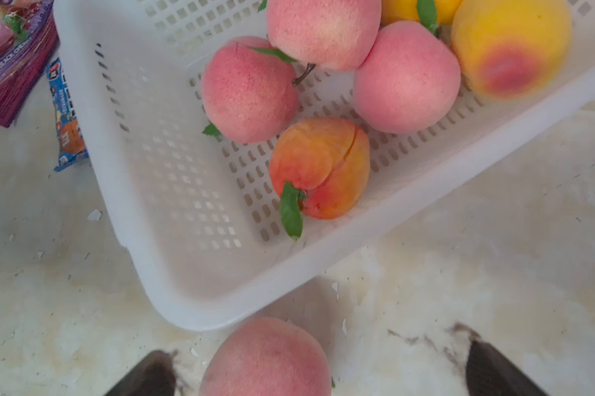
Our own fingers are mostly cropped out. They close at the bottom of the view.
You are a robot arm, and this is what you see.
The approach-axis offset between the TCP and the white basket at (170, 206) is 12 cm.
To reach the white basket at (170, 206), the hand has to go left.
